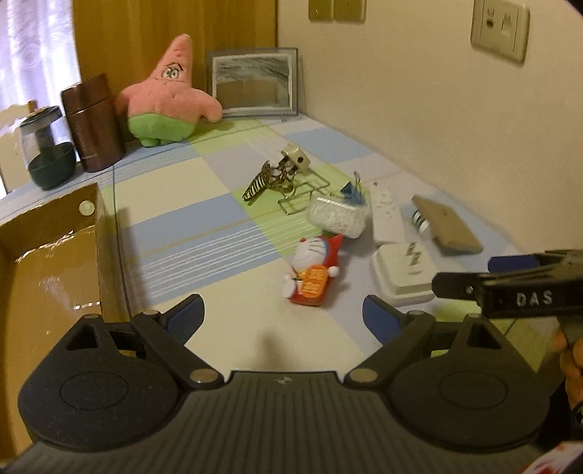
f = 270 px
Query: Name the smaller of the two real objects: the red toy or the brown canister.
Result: red toy
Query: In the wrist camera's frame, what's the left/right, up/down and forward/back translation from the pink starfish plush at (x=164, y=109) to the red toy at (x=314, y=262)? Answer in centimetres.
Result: 25.4 right, 25.9 down, 21.5 back
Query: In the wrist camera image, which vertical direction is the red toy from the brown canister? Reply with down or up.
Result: down
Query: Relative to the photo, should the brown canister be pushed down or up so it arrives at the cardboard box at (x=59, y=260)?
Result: down
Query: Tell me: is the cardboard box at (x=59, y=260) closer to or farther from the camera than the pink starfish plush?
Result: closer
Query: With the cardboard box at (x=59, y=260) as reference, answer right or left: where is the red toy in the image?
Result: right
